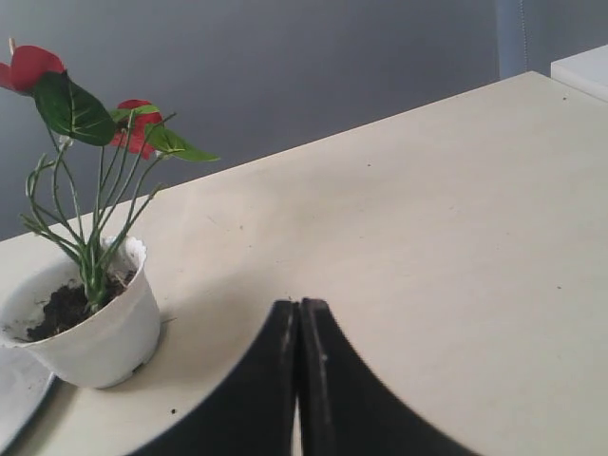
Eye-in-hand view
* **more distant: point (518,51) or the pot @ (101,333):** Point (518,51).
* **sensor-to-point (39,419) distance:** 37.6 centimetres.
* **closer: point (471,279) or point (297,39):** Point (471,279).
